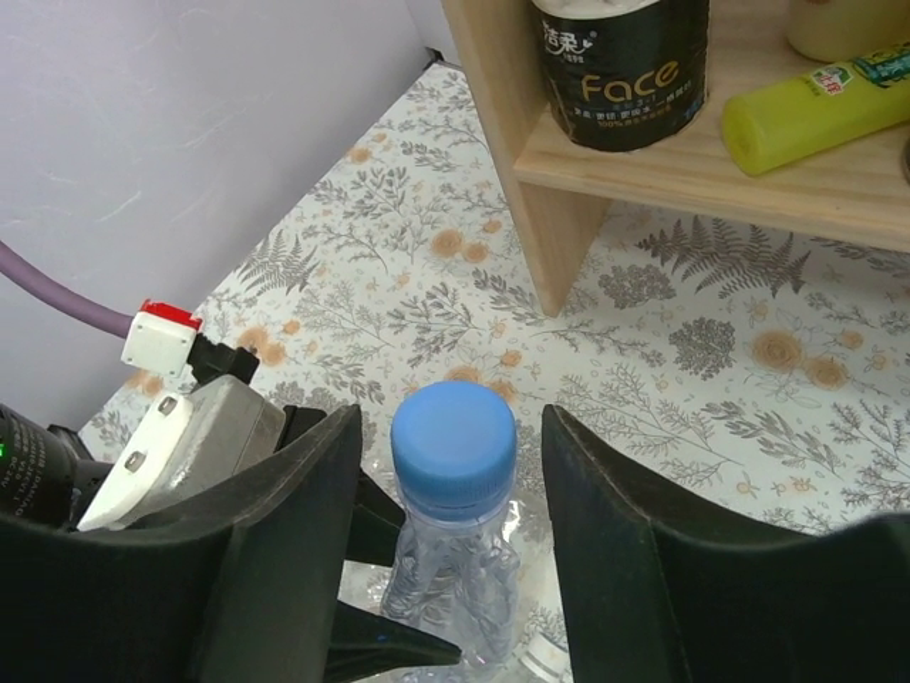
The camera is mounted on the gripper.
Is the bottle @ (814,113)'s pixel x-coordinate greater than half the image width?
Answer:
yes
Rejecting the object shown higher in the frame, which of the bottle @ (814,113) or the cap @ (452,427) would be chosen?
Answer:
the cap
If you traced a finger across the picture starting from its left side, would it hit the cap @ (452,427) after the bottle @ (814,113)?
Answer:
no
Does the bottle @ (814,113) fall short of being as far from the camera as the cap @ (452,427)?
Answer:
no
